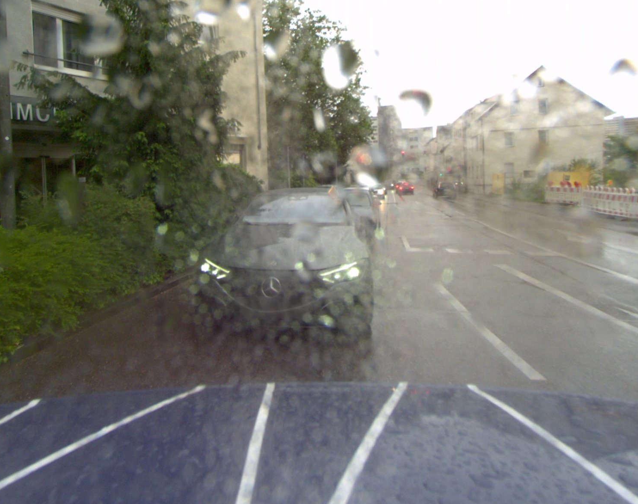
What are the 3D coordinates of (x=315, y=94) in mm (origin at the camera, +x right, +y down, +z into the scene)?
(-376, -11980, 28670)

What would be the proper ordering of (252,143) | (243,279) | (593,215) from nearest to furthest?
(243,279)
(252,143)
(593,215)

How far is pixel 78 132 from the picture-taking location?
5.94 metres

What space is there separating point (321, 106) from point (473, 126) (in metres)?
21.7

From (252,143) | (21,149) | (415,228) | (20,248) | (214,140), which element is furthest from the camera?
(252,143)

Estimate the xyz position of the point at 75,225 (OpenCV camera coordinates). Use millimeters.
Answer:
(-3286, -328, 4898)

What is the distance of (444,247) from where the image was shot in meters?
10.8

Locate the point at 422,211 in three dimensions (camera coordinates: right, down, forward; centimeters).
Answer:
(553, -233, 2248)

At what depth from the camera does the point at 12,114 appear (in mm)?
7103

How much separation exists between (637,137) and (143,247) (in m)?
85.1

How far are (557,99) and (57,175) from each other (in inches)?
1590

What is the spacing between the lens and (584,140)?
3704cm

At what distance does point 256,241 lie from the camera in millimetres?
4697

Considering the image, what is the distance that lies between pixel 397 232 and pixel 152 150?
9190 millimetres

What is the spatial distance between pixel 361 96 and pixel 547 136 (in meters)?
19.4

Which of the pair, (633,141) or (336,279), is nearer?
(336,279)

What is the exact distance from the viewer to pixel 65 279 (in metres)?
4.05

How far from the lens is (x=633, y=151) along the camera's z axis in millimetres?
69939

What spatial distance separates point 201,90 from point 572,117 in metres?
39.8

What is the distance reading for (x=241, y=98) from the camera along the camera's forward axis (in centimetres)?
1617

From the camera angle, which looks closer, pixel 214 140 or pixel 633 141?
pixel 214 140

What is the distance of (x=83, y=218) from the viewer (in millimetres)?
5060

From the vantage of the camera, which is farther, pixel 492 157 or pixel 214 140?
pixel 492 157
